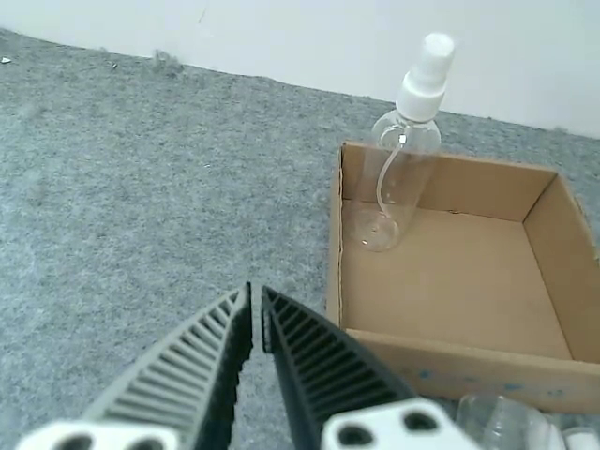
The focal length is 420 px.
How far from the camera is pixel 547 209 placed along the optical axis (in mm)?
309

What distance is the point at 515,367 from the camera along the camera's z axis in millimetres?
198

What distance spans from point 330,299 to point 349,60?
28.5cm

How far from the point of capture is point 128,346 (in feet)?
0.800

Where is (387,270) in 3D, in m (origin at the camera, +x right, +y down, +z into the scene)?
(0.062, 0.030, 0.296)

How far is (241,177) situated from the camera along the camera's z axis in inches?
13.65

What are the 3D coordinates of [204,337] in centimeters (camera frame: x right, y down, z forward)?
(-2.3, 2.6, 10.2)

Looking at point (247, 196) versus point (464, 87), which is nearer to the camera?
point (247, 196)

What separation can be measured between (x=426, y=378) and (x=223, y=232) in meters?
0.166

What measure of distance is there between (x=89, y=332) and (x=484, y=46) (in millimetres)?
398

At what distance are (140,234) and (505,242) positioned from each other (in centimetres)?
27.0

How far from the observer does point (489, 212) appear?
0.335m

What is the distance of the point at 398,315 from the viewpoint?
27.3 centimetres

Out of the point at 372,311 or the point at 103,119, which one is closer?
the point at 372,311

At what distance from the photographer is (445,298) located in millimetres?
285

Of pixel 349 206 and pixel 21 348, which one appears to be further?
pixel 349 206

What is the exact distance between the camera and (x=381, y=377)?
87 mm

